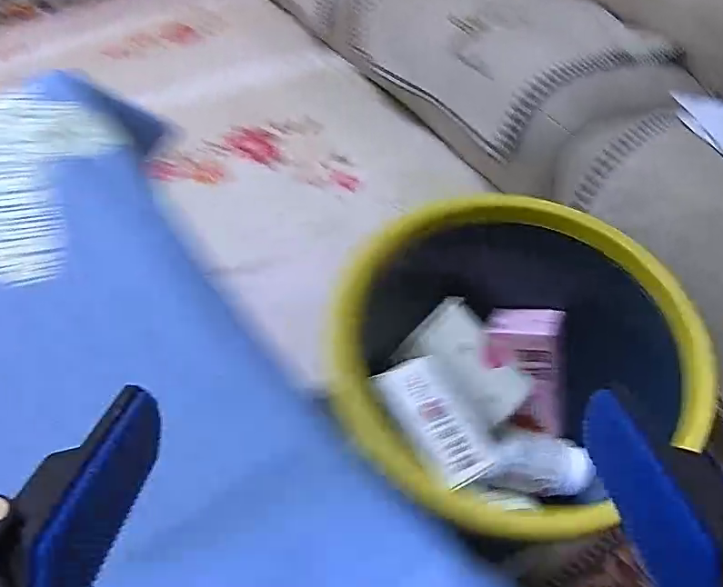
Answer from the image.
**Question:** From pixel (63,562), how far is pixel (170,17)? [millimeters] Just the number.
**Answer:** 1974

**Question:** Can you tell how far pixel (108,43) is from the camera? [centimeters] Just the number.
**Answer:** 154.8

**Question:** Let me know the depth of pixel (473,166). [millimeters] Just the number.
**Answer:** 1136

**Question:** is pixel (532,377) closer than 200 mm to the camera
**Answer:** No

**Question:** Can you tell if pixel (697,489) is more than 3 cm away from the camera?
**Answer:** Yes

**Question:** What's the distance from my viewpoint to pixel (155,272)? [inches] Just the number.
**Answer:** 10.3

